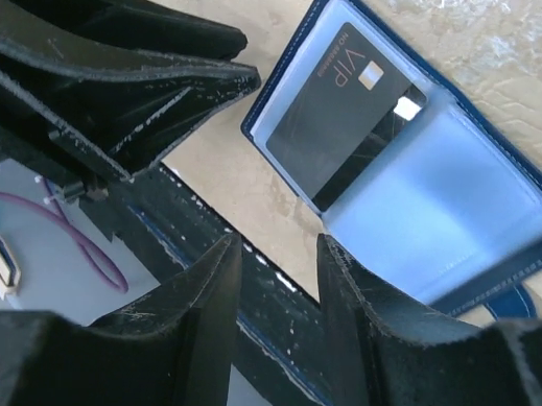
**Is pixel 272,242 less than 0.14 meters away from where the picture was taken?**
No.

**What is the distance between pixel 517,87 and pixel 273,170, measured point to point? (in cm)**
14.0 centimeters.

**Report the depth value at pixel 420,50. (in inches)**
6.9 inches.

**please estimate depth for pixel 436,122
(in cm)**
17.1 centimeters.

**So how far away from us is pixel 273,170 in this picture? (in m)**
0.256 meters.

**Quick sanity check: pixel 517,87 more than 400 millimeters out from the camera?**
No.

